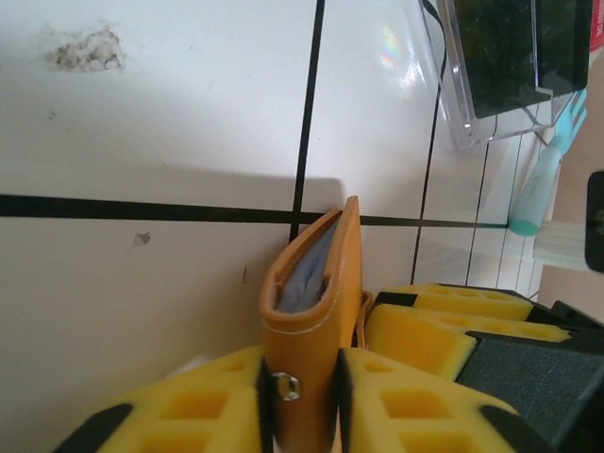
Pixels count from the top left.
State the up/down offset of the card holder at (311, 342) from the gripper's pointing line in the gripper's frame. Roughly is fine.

up by 2cm

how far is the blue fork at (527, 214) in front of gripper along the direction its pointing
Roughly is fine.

around 24cm

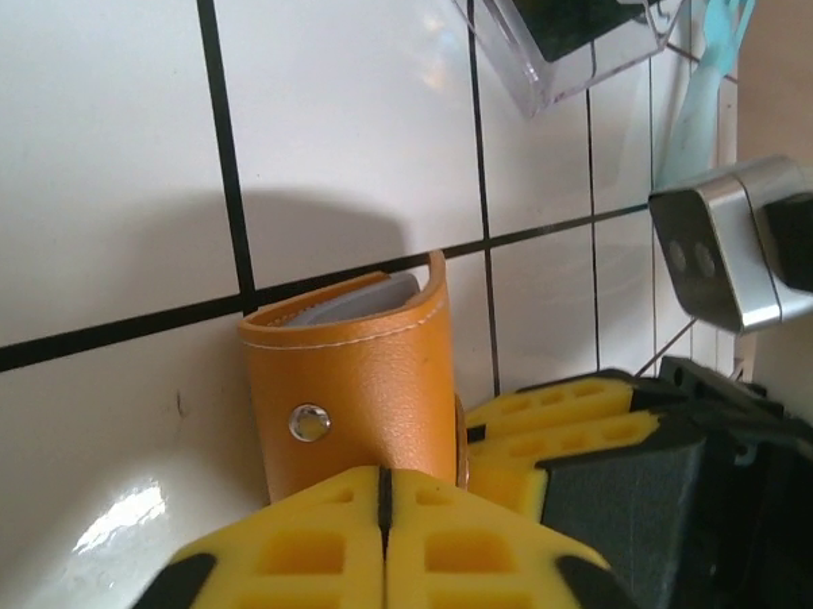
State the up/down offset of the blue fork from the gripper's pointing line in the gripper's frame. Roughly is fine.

up by 2cm

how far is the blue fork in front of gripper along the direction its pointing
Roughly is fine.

around 28cm

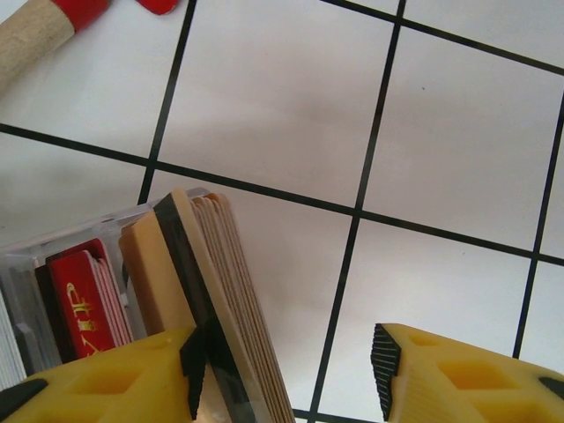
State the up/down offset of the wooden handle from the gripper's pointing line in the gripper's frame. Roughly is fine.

up by 8cm

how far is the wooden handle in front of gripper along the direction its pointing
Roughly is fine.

around 9cm

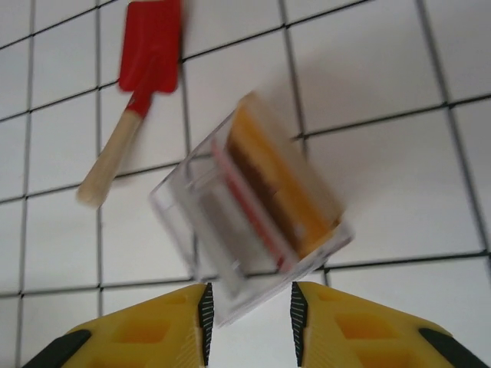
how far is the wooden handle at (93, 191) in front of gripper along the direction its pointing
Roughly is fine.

around 15cm

